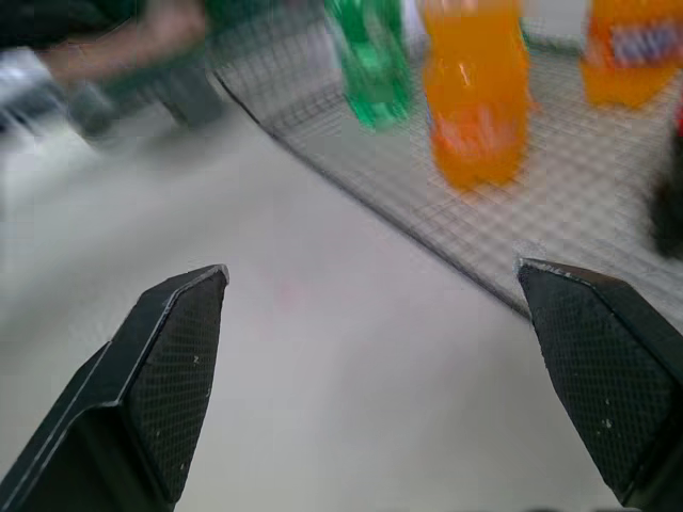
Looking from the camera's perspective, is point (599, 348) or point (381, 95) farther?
point (381, 95)

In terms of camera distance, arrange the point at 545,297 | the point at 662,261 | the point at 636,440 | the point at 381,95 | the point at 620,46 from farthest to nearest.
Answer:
the point at 381,95 > the point at 620,46 > the point at 662,261 > the point at 545,297 > the point at 636,440

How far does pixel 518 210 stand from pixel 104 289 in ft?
1.00

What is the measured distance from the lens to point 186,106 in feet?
1.43

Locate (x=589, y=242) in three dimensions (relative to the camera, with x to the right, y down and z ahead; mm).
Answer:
(141, -7, 230)

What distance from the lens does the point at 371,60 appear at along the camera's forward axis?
13.25 inches

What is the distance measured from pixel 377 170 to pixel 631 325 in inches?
11.24

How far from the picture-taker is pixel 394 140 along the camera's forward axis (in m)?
0.36

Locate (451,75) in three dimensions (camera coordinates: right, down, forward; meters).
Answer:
(0.065, -0.100, 0.231)

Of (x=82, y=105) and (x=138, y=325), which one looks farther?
(x=82, y=105)

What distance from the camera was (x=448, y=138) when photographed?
255 mm

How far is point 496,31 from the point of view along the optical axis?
0.21 metres

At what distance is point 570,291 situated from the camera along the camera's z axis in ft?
0.26

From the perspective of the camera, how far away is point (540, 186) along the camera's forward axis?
0.28 metres

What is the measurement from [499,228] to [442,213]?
4.0 centimetres

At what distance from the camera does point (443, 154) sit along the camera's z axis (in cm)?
26.9

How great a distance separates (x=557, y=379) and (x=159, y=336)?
7.6cm

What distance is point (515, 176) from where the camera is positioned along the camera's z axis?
0.941 ft

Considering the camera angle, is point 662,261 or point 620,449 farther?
point 662,261

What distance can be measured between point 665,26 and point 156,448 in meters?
0.34

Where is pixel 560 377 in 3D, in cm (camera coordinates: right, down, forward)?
(4.5, 2.5, 8.4)

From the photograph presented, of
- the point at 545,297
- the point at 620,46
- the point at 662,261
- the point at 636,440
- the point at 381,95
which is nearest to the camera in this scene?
the point at 636,440

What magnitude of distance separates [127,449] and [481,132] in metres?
0.25
